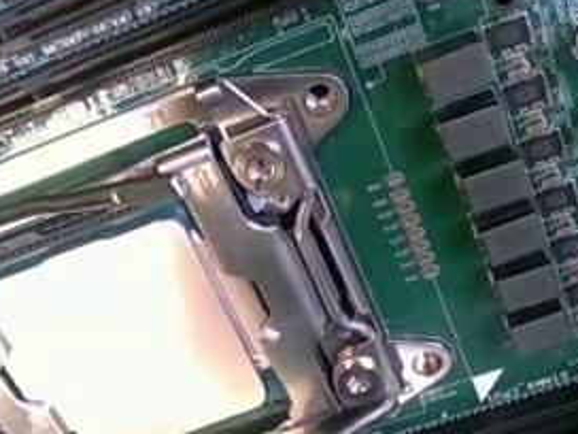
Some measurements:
### Which is nearer to the camera, would you say: the surface at (440, 79) or the surface at (1, 381)?
surface at (440, 79)

### Compare the depth of the surface at (521, 30) and the surface at (364, 379); which is closer to the camera?
surface at (521, 30)

### Please tell me the depth of the surface at (145, 111) as seen from the camera. (Unit: inches) Leave out the unit.
5.3

### Guess how far the surface at (468, 9) is from the lens. (Unit: inches) Leave out the unit.
5.1

### Give me the depth of the surface at (60, 11). (Unit: inches) Leave out the unit.
5.0

### Between the surface at (364, 379) and the surface at (1, 381), what's the distance? (Unit: inches) Leave out the unit.
2.6

